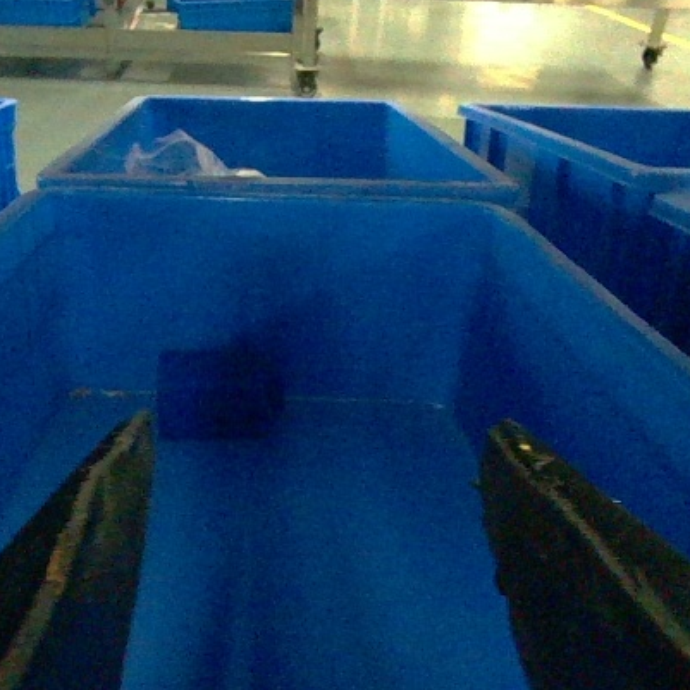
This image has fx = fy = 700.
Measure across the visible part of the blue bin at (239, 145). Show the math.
Real span ≈ 33.5 cm
Opposite edges: (88, 140), (469, 153)
Apparent span = √((469 − 88)² + (153 − 140)²) = 381 px
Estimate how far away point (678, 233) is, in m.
0.456
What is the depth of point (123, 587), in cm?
8.5
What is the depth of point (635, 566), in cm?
6.9
